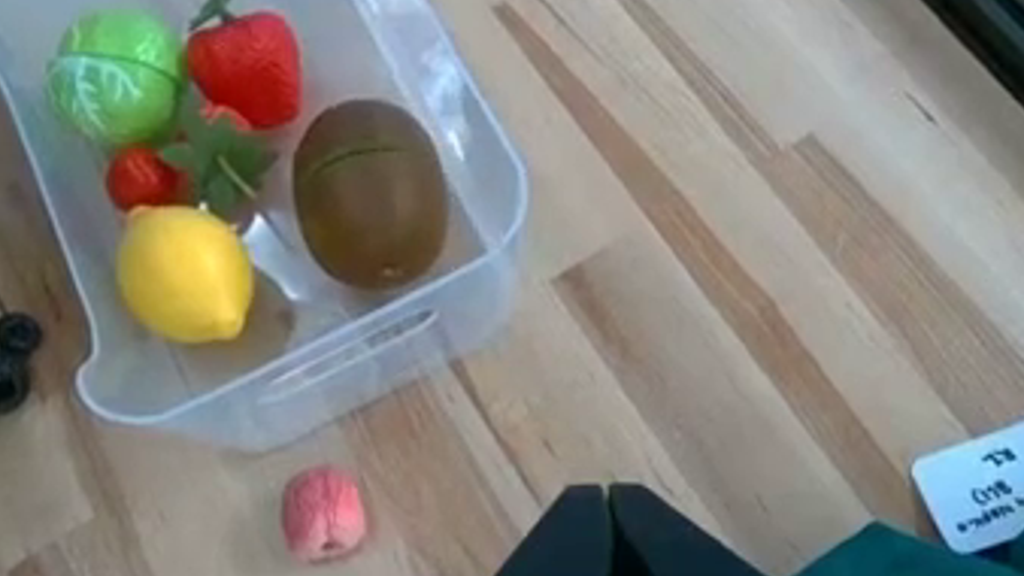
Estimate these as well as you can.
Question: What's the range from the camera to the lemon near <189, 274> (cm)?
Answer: Roughly 33.7 cm from the viewpoint.

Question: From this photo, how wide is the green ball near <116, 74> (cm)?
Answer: It's about 4.8 cm across.

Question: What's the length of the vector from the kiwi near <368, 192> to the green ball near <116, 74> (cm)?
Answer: Around 10.8 cm, point to point.

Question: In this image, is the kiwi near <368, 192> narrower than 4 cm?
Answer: Nope.

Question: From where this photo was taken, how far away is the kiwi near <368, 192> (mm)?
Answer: I'd estimate 333 mm.

